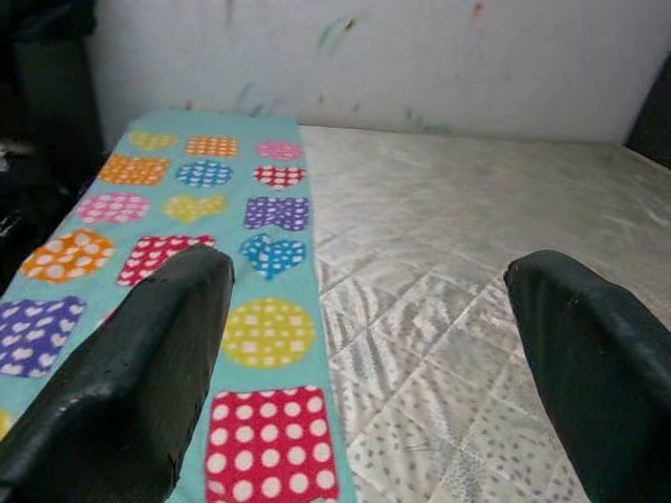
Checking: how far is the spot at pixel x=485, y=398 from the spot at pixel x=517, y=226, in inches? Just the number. 20.8
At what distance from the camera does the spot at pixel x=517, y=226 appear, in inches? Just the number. 38.4
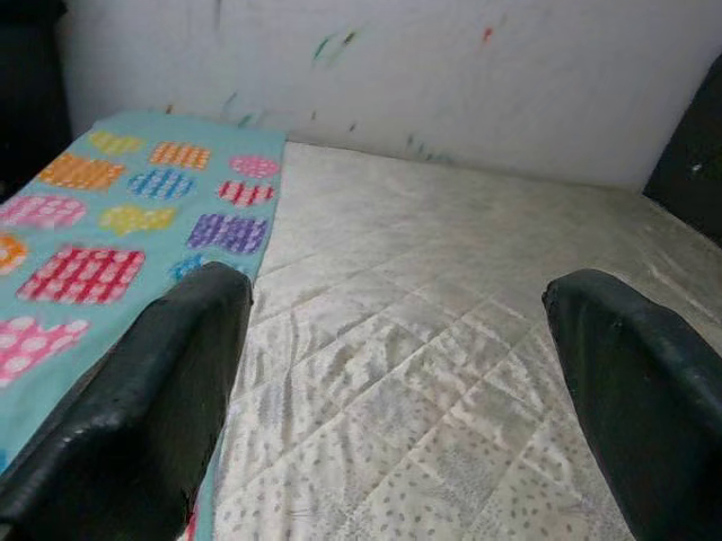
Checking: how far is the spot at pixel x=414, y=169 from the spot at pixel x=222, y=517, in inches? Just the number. 44.4
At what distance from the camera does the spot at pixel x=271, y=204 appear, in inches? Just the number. 39.6
